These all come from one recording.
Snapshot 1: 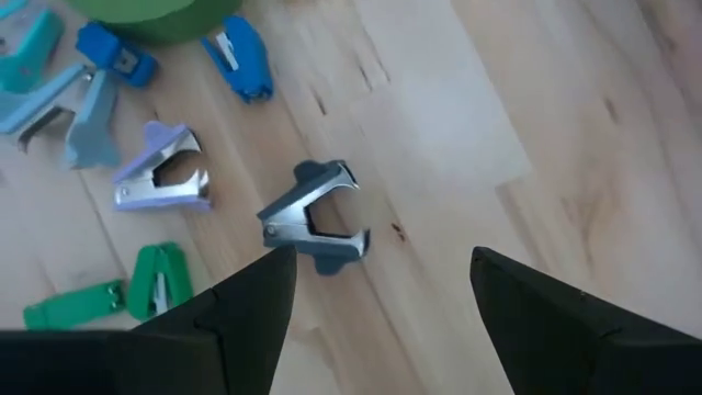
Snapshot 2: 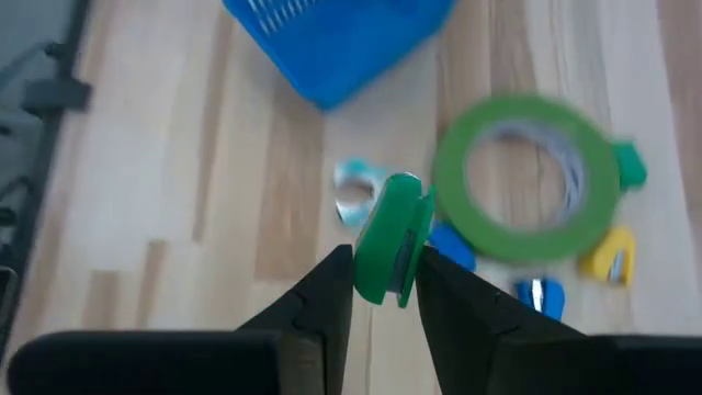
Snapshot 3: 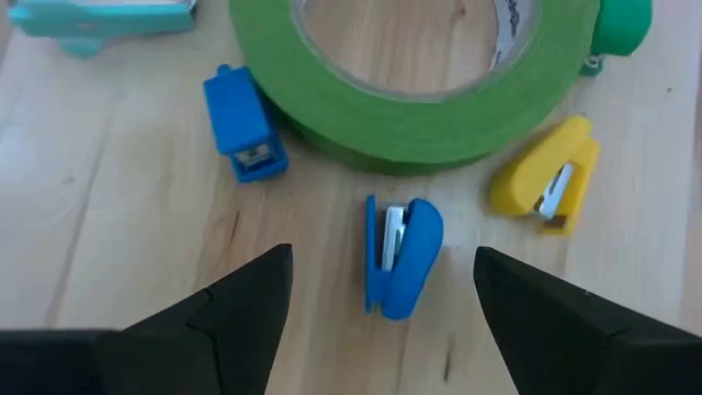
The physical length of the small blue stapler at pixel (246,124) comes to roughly 0.039 metres.
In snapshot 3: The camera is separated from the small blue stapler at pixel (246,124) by 0.107 metres.
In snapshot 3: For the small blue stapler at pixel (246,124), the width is 0.017 metres.
